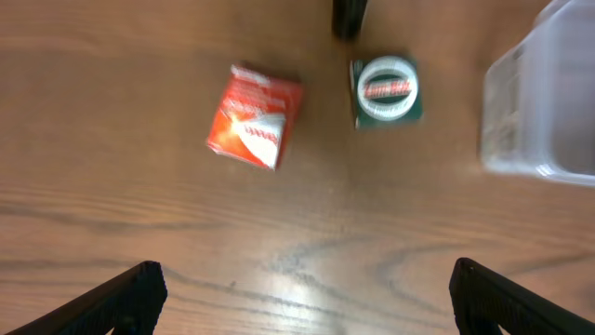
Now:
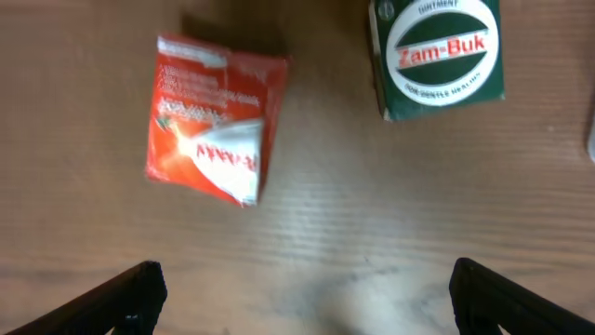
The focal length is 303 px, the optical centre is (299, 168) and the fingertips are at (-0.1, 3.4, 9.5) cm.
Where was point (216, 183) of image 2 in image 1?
[251, 151]
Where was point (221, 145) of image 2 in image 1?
[259, 127]
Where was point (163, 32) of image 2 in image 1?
[234, 64]
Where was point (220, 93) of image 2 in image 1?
[263, 98]
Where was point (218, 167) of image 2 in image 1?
[255, 141]
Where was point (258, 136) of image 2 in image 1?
[282, 124]
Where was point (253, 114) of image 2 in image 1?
[281, 111]
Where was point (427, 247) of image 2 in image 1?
[386, 221]
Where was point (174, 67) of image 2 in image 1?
[239, 81]
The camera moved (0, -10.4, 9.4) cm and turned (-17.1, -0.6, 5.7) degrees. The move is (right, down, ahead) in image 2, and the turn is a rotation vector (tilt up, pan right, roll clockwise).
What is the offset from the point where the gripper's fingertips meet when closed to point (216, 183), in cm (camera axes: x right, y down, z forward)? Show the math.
Same point in image 1: (251, 151)
Lens distortion: small
Without the rotation = (251, 151) rotated by (17.1, 0.6, -5.7) degrees = (245, 61)
Disparity in y = 61 - 183 = -122 px
Pixels from centre = 61 - 168 = -107 px
Depth = (focal length * move down - pixels from centre * move ahead) / disparity = (303 * (-10.4) - (-107) * 9.4) / (-122) = (-3151.2 - (-1005.8)) / (-122) = -2145.4 / (-122) = 17.6 cm
Right of the camera = (x - centre x) * depth / focal length = (216 - 299) * 17.6 / 303 = -4.8 cm
Down from the camera = (y - centre y) * depth / focal length = (183 - 168) * 17.6 / 303 = 0.9 cm
From the fingertips = (right, down, depth) - fingertips = (-4.8, 0.9, 17.6) - (-0.1, 3.4, 9.5) = (-4.7, -2.5, 8.1) cm
Between the fingers? no
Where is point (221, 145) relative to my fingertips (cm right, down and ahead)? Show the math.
Same point in image 1: (259, 127)
Lens distortion: small
Without the rotation = (259, 127) rotated by (17.1, 0.6, -5.7) degrees = (250, 33)
Disparity in y = 33 - 145 = -112 px
Pixels from centre = 33 - 168 = -135 px
Depth = (focal length * move down - pixels from centre * move ahead) / disparity = (303 * (-10.4) - (-135) * 9.4) / (-112) = (-3151.2 - (-1269)) / (-112) = -1882.2 / (-112) = 16.8 cm
Right of the camera = (x - centre x) * depth / focal length = (221 - 299) * 16.8 / 303 = -4.3 cm
Down from the camera = (y - centre y) * depth / focal length = (145 - 168) * 16.8 / 303 = -1.3 cm
From the fingertips = (right, down, depth) - fingertips = (-4.3, -1.3, 16.8) - (-0.1, 3.4, 9.5) = (-4.2, -4.7, 7.3) cm
Between the fingers? no
